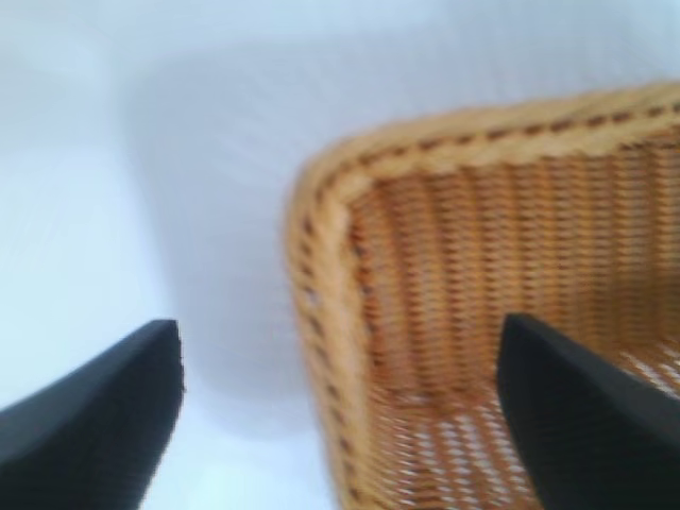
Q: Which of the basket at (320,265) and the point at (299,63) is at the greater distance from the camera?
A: The point at (299,63)
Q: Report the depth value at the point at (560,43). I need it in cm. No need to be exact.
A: 27 cm
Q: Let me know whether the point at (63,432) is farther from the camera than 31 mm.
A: Yes
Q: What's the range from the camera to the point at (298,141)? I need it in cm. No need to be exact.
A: 26 cm
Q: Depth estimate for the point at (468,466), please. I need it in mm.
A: 282 mm
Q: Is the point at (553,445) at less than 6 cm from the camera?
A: No
